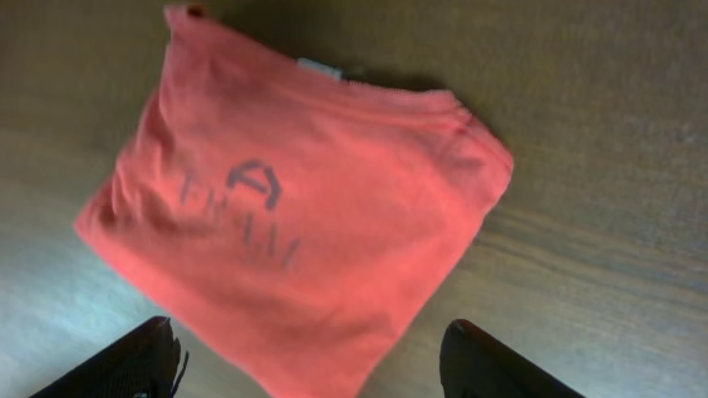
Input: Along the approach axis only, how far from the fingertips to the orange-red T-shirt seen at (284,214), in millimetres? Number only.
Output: 165
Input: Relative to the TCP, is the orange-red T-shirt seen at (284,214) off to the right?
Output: no
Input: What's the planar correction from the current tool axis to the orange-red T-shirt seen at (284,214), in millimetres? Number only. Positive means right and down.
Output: -16, 54
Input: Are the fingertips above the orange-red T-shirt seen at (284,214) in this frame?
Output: no
